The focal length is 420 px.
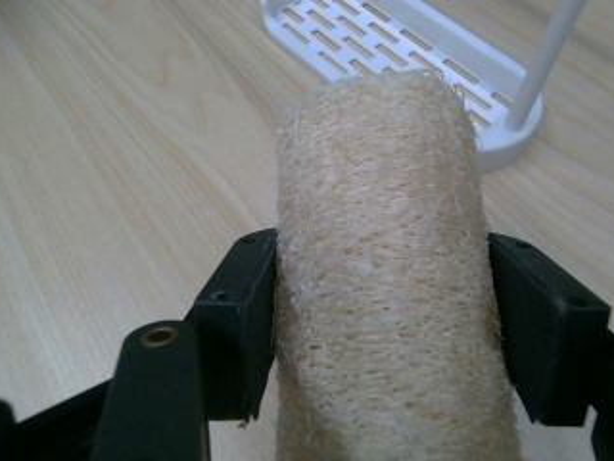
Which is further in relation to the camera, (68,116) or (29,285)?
(68,116)

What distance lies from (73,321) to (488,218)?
16.8 cm

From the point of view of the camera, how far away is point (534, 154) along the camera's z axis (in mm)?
180

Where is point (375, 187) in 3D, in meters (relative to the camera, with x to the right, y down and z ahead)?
(0.013, -0.008, 0.075)

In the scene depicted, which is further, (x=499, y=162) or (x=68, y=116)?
(x=68, y=116)

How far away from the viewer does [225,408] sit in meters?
0.07

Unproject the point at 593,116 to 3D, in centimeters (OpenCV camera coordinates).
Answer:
(13.7, -5.4, 18.7)

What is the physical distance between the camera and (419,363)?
0.210 feet

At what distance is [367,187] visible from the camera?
0.248 ft

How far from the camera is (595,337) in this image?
0.06 metres

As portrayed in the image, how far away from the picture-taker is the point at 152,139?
0.20m

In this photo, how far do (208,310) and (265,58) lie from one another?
18.8 centimetres

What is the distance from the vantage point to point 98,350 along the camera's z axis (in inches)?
6.23

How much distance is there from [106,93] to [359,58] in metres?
0.13

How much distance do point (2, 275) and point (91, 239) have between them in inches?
1.41

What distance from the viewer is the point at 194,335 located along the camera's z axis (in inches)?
2.58

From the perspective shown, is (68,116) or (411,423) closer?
(411,423)
